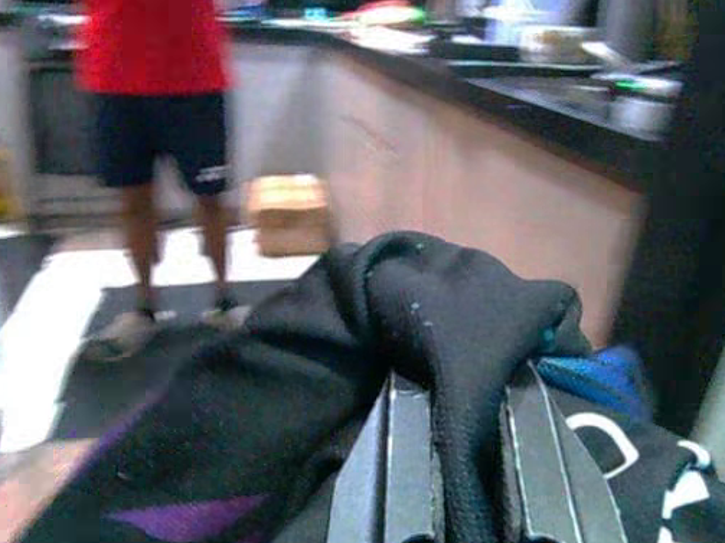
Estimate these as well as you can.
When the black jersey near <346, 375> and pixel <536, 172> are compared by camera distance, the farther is pixel <536, 172>.
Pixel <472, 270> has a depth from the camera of 4.3 inches.
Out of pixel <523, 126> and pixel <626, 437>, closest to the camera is pixel <626, 437>.
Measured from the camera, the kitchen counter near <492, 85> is 39.3 inches away.
